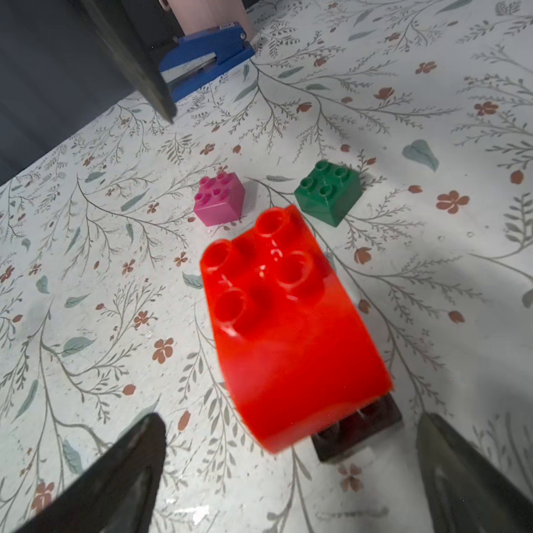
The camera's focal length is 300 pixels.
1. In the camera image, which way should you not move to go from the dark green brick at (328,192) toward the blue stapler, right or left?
right
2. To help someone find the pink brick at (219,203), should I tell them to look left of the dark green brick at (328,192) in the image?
yes
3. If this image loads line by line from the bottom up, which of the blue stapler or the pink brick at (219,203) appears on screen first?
the pink brick
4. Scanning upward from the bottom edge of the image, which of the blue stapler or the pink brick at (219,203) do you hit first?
the pink brick
